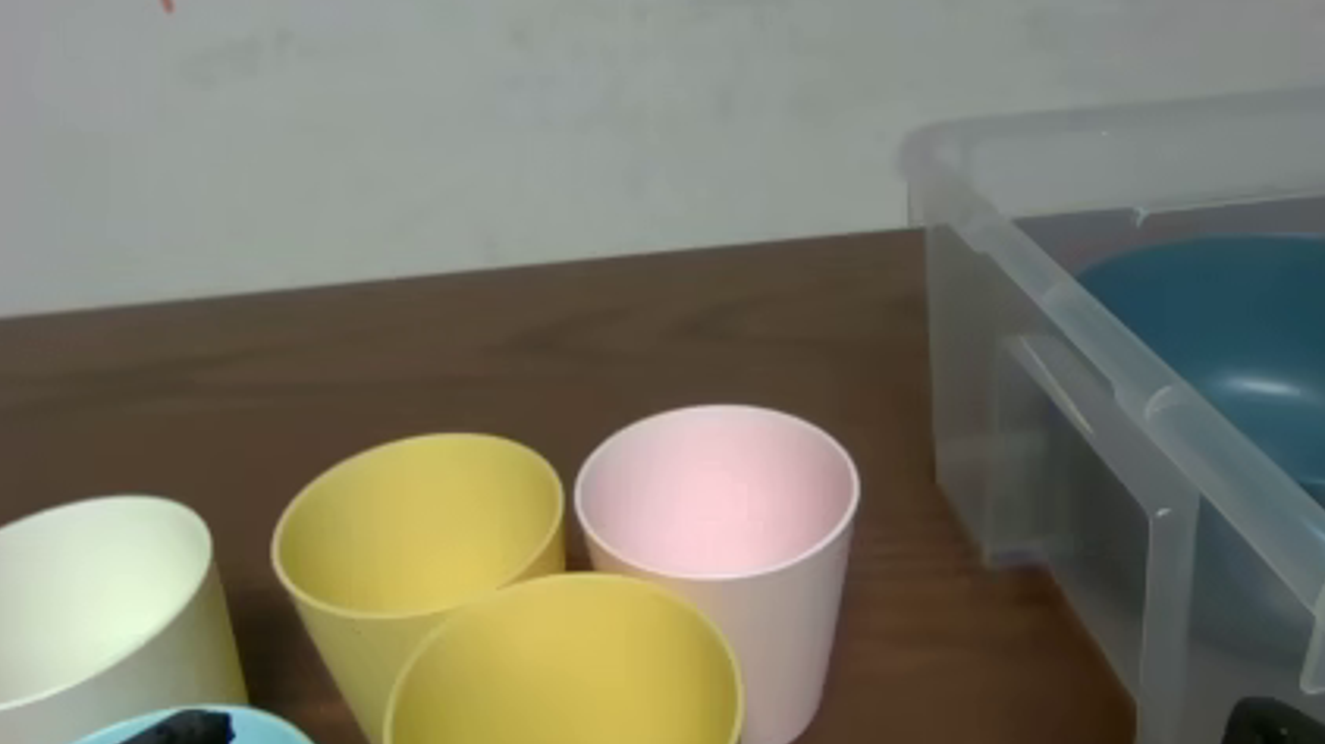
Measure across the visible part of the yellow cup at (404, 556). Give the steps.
Real size ≈ 7.7 cm
Endpoints: (316, 645), (516, 445)
Apparent size = √((516 - 316)² + (645 - 445)²) = 283 px
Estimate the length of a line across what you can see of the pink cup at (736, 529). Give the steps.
Real size ≈ 8.5 cm
Endpoints: (651, 418), (831, 651)
Apparent size = √((831 - 651)² + (651 - 418)²) = 294 px
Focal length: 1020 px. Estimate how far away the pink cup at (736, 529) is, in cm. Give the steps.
Depth = focal length × real size / apparent size = 1020 × 8.5 / 294 = 29.5 cm
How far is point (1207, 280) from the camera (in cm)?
37.5
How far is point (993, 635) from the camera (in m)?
0.339
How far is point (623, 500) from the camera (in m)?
0.300
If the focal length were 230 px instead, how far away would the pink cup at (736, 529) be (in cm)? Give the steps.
Depth = focal length × real size / apparent size = 230 × 8.5 / 294 = 6.6 cm
